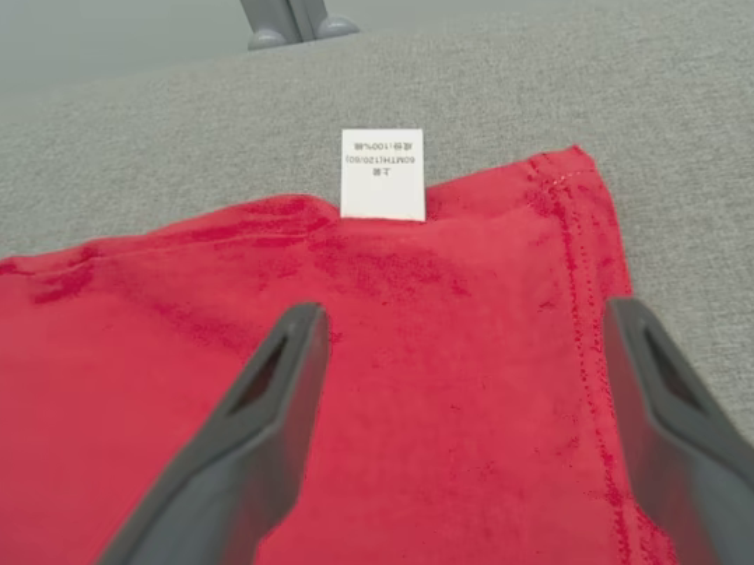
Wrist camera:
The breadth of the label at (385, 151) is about 25 millimetres.
